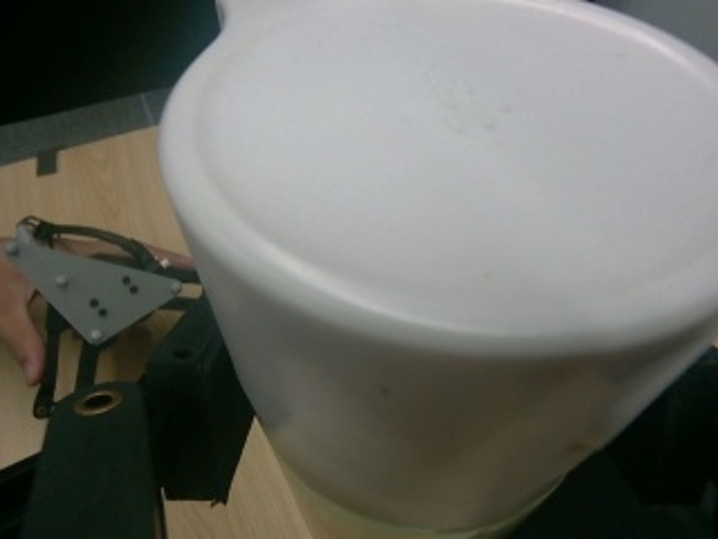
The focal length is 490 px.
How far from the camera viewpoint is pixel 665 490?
2.91 inches

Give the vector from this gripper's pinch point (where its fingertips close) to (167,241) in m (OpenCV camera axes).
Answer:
(-0.191, -0.033, 0.349)

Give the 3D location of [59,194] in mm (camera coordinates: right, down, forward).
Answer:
(-303, -76, 498)

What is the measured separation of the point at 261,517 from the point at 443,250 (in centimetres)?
30.1

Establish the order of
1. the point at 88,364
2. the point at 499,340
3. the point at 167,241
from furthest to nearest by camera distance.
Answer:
1. the point at 167,241
2. the point at 88,364
3. the point at 499,340

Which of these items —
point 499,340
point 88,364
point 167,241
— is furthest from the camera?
point 167,241

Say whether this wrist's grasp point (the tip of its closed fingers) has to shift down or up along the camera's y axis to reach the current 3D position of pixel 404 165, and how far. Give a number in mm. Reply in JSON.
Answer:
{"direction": "up", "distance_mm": 19}

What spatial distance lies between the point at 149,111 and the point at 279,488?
1.61 metres

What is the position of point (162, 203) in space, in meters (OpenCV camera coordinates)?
(-0.195, -0.066, 0.490)

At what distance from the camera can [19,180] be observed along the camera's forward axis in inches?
20.10

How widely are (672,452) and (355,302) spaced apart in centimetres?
6.0

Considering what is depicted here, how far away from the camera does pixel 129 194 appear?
1.627ft

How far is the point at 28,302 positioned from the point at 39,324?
2.3cm

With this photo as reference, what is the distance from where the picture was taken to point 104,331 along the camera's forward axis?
29.1cm

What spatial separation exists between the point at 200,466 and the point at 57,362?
0.32 m

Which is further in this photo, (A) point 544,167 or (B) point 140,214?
(B) point 140,214

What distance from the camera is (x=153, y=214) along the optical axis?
480 millimetres

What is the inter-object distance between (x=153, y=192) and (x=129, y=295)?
0.772 ft

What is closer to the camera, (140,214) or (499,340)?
(499,340)

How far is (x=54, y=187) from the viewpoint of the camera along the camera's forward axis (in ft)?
1.65

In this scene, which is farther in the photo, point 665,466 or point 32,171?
point 32,171

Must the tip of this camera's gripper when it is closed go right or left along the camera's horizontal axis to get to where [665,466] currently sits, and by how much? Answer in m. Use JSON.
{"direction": "right", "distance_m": 0.035}

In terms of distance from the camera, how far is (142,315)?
299 mm

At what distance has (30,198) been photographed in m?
0.49

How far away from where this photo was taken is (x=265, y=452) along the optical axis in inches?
12.79

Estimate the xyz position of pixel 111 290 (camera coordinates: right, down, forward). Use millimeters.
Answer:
(-147, 13, 291)

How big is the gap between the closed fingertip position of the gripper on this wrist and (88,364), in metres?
0.29
